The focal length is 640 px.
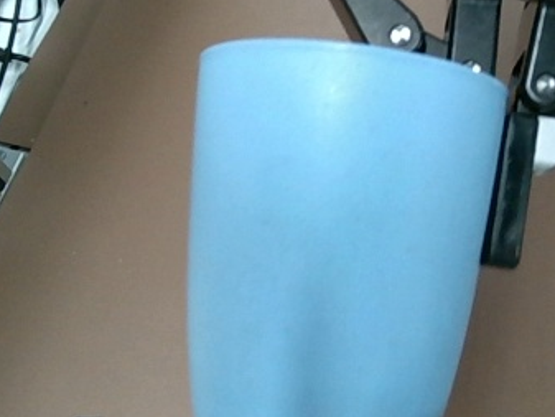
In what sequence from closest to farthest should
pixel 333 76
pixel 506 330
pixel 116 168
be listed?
pixel 333 76 < pixel 506 330 < pixel 116 168

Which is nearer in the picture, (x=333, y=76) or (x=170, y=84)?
(x=333, y=76)

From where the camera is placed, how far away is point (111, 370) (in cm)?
53.3

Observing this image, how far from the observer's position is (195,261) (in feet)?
0.510

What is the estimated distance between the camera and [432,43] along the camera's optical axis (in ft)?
0.579

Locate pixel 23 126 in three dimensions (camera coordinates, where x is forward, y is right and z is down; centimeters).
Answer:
(62.9, -24.0, -7.9)

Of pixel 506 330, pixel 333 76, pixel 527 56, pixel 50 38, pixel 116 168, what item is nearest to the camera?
pixel 333 76

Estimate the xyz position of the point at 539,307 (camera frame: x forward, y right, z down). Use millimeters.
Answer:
(540, 229, 86)

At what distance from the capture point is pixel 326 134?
0.427 ft

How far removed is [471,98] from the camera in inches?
5.35

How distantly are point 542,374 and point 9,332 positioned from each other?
0.444 meters

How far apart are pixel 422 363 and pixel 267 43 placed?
78 mm

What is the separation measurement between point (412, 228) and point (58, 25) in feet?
2.063

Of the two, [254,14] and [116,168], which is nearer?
[116,168]

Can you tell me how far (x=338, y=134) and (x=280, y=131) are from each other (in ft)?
0.040

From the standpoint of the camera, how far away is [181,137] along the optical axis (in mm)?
619

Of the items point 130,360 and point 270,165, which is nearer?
point 270,165

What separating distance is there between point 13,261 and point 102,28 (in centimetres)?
25.6

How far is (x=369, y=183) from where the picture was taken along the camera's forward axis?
13.1 cm

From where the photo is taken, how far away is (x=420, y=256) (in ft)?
0.451

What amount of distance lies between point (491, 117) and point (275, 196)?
53mm

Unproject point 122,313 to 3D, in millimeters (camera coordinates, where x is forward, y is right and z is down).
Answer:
(552, -128, 88)

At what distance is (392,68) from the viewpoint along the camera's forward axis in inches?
5.05
